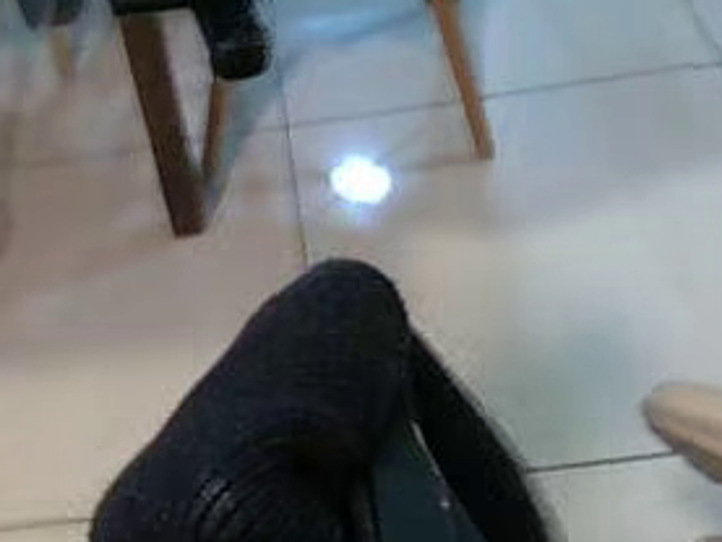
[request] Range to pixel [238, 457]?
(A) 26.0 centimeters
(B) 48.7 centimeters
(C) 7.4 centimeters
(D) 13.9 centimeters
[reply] (C)
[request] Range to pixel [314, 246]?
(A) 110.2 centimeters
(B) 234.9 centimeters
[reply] (A)
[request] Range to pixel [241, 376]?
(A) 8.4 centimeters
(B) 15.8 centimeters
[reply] (A)
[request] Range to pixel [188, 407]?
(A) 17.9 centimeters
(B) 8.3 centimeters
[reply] (B)
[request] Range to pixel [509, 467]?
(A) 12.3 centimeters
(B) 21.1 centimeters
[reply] (A)
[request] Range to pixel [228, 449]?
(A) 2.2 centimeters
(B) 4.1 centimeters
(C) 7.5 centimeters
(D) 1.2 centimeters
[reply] (C)
